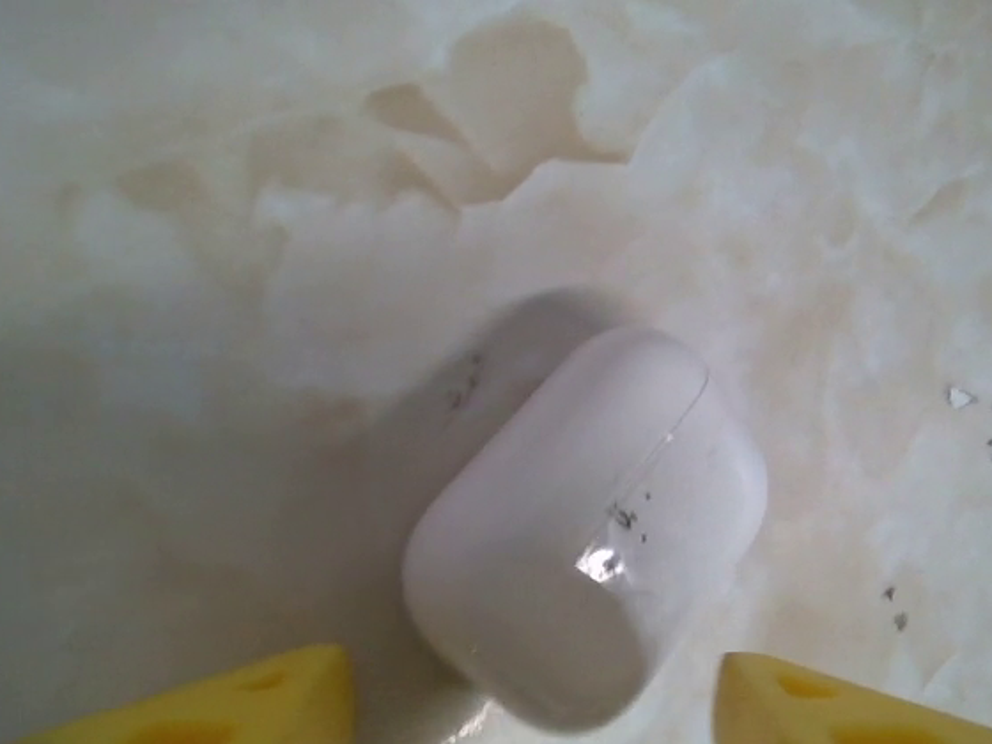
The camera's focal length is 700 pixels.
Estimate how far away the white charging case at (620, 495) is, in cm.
10.4
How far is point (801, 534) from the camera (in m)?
0.144
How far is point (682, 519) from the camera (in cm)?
10.3
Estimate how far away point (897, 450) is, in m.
0.157
